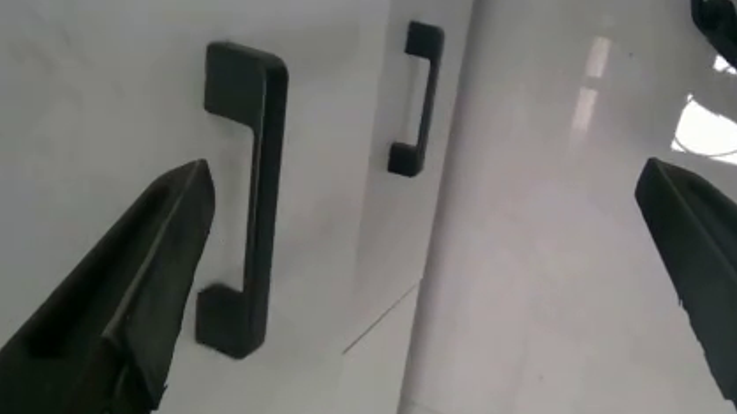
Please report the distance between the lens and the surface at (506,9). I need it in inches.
19.1 in
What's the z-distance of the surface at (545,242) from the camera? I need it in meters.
0.515 m
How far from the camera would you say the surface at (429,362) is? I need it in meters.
0.608 m
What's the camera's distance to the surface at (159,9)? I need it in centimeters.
15.7 cm
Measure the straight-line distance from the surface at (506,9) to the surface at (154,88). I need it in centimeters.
38.9 cm
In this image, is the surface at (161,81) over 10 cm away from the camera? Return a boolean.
true
